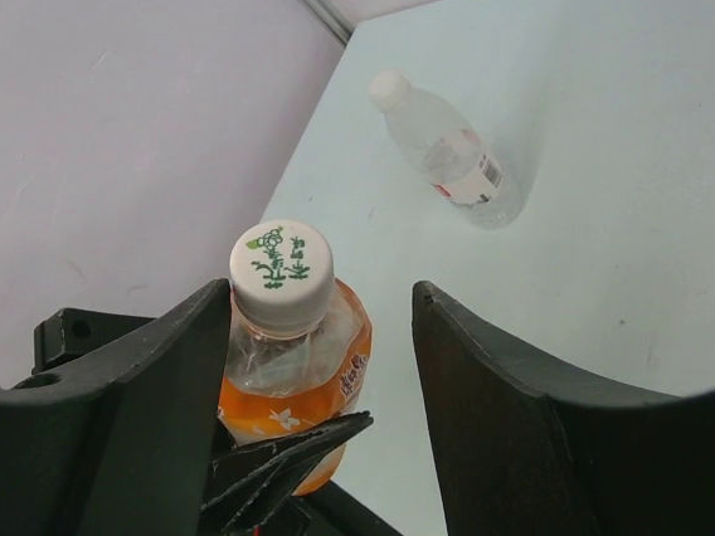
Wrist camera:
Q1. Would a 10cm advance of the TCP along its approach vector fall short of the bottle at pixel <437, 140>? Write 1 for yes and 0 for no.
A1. 1

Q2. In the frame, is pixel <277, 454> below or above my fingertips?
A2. below

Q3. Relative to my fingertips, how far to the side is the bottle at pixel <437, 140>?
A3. right 10.1cm

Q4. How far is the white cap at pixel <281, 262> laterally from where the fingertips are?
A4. left 1.1cm

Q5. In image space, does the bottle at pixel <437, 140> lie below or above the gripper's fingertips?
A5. above

